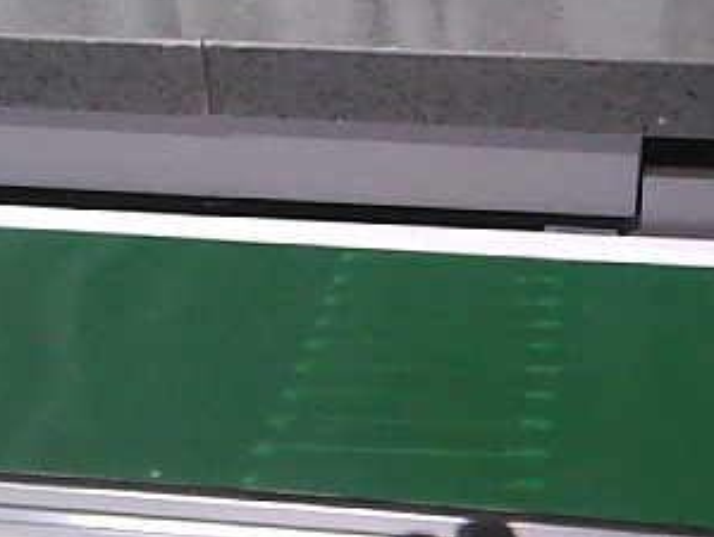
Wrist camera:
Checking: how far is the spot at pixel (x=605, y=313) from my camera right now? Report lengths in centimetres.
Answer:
38.2
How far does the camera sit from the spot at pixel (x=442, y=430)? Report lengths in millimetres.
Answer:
328
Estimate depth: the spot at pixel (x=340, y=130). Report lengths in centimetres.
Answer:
61.3
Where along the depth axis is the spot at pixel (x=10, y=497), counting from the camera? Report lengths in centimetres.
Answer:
32.6
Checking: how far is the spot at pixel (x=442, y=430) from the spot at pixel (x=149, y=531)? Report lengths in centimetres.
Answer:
8.4
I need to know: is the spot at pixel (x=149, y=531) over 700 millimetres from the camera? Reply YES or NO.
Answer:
NO
